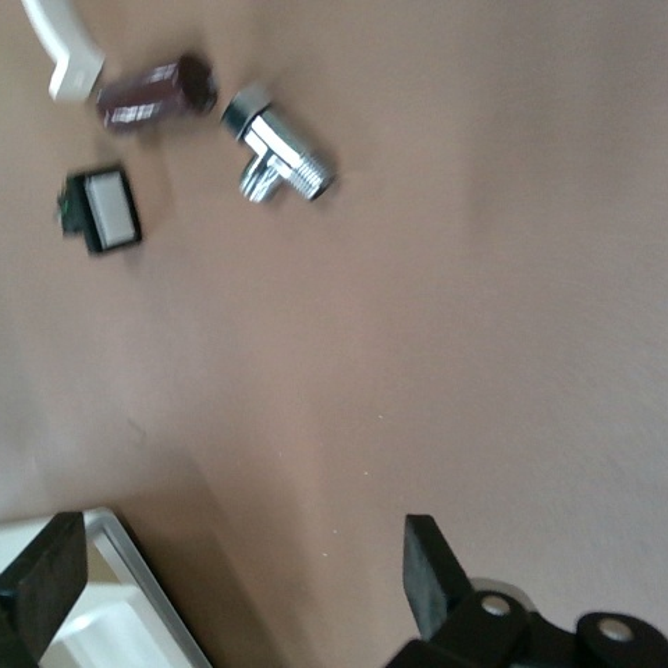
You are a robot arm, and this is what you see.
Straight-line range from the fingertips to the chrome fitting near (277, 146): 17.2 cm.
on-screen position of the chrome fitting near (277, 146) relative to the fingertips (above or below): Above.
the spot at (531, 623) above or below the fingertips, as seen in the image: Below.
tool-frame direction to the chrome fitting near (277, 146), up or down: Up.
